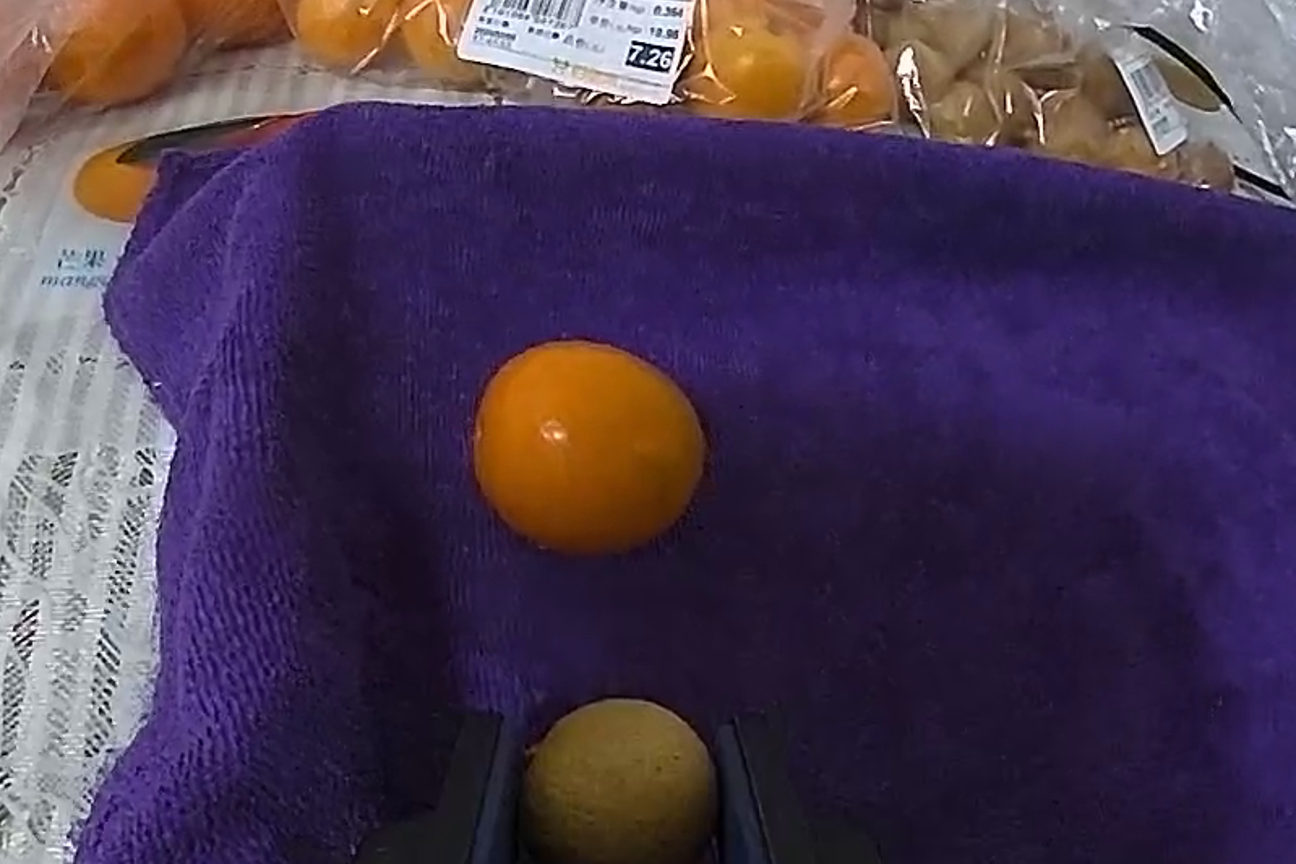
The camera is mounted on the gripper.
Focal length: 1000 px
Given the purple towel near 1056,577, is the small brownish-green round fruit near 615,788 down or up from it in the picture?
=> down
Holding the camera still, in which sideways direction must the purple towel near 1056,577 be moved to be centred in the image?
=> left
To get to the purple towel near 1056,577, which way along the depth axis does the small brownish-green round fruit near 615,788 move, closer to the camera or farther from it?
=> farther
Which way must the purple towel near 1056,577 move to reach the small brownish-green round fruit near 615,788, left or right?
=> left
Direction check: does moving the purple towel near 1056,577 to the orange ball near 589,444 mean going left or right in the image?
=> left
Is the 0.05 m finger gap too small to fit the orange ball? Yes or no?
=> no
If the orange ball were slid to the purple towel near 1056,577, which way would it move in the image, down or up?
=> down
